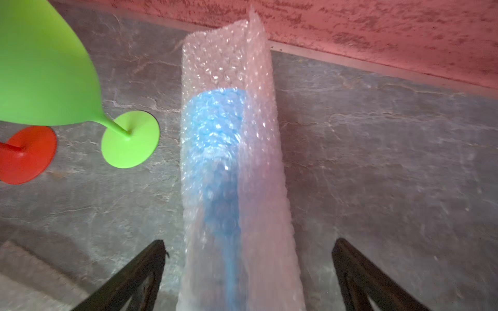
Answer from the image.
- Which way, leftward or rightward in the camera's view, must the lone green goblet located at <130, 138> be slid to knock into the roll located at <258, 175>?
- Rightward.
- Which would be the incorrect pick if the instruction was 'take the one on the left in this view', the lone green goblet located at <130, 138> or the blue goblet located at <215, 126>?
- The blue goblet.
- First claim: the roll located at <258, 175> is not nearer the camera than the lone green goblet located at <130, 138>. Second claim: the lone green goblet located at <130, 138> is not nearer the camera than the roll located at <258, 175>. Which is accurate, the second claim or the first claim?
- The second claim.
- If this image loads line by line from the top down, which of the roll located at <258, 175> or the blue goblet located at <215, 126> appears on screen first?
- The blue goblet.
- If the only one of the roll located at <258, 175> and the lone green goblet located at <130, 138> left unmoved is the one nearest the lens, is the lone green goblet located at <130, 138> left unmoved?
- No.
